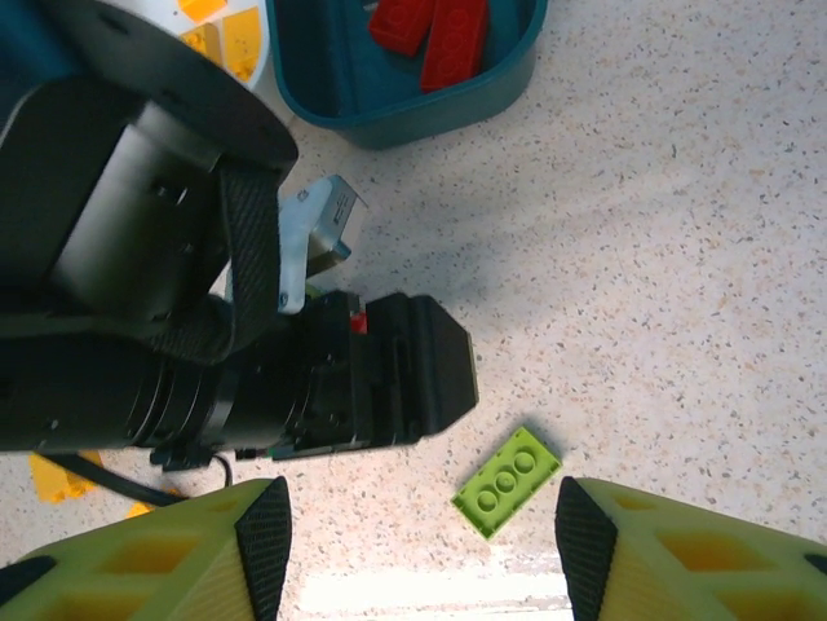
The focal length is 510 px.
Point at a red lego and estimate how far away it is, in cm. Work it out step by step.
Location: (460, 20)
Edges: (429, 41), (482, 51)
Apparent size = √((482 − 429)² + (51 − 41)²) = 54 px
Actual size ≈ 3.6 cm
Depth = focal length × actual size ÷ apparent size = 510 × 3.6 ÷ 54 = 34.0 cm
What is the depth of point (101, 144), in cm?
9.5
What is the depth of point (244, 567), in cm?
7.2
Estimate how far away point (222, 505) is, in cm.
7.8
